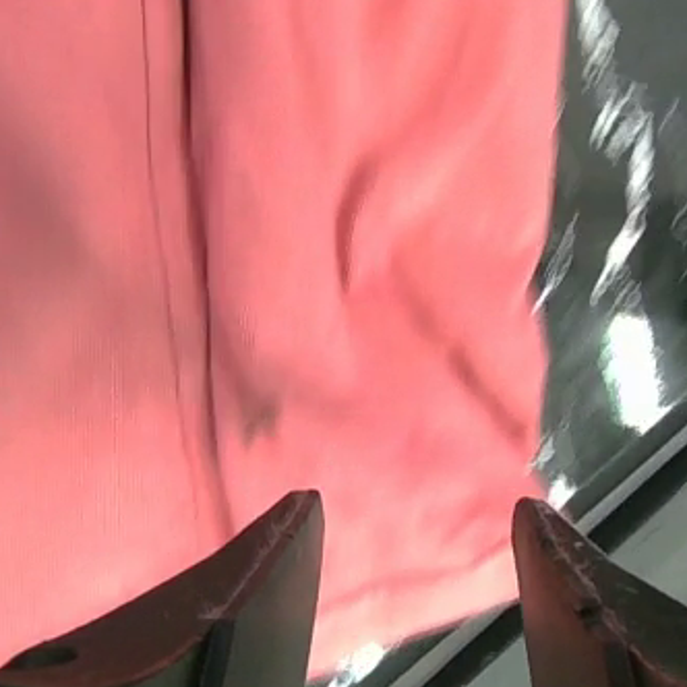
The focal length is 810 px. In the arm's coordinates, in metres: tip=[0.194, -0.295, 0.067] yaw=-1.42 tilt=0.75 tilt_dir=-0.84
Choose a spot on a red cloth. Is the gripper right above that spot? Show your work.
Red cloth: at (137, 257)
Going straight down, the gripper lands at: (309, 434)
Offset right in the picture ≈ -0.028 m
Offset up in the picture ≈ 0.043 m
Picture right, in the arm's axes = (cos(yaw), sin(yaw)) = (cos(-1.42), sin(-1.42)) = (0.150, -0.989)
Picture up, in the arm's axes = (-sin(yaw), cos(yaw)) = (0.989, 0.150)
Move = offset right * picture right + offset up * picture up = -0.028 * (0.150, -0.989) + 0.043 * (0.989, 0.150) = (0.038, 0.034) m
Target = tip + move = (0.194, -0.295) + (0.038, 0.034) = (0.232, -0.261) m
Length of the move = sqrt(0.038^2 + 0.034^2) = 0.051 m
Lined up (within 0.02 m)? 0.051 >= 0.02, so no
